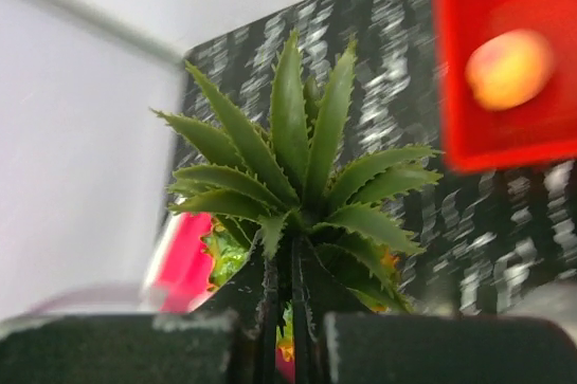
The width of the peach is four inches.
